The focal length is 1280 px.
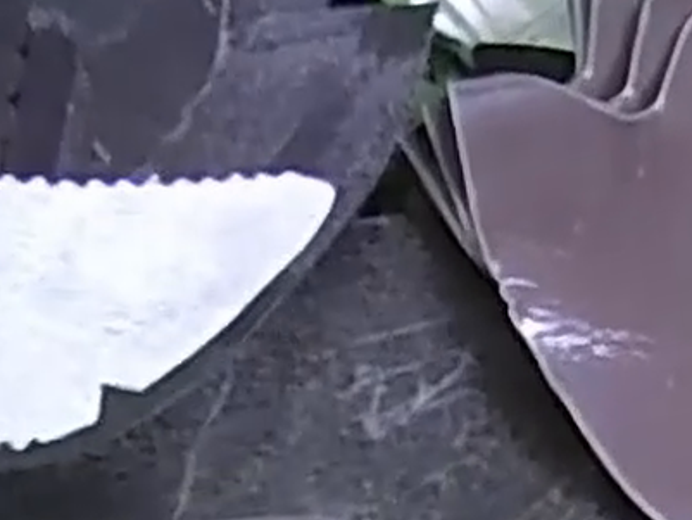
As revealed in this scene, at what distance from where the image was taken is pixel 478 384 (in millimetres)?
341

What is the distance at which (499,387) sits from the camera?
13.41 inches

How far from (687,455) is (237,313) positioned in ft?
0.395

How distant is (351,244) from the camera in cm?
36.4

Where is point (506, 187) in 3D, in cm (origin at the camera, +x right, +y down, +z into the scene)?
(4.5, -2.0, 36.1)

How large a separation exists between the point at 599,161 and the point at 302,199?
0.297 ft

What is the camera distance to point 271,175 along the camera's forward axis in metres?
0.341

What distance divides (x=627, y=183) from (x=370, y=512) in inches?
4.73

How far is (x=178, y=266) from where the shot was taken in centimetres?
32.2

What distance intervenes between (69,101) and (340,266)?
8.4 centimetres

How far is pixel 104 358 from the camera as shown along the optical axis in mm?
307

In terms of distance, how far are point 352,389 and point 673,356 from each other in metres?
0.086

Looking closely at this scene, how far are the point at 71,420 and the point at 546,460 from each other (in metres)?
0.120

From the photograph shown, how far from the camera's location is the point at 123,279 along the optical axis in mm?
320

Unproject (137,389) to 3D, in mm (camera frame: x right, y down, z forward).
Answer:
(-48, 30, 300)

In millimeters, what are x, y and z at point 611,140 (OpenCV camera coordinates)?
(77, -34, 369)

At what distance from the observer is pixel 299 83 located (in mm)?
363

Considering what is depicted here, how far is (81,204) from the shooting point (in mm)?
333
